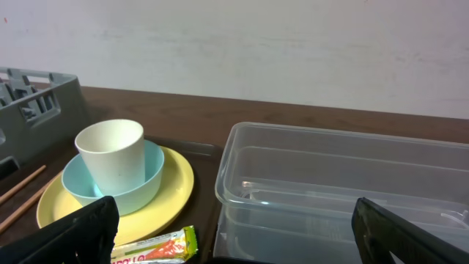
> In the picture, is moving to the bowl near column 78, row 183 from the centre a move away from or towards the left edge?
Towards
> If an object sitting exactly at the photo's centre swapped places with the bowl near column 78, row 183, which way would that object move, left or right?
Left
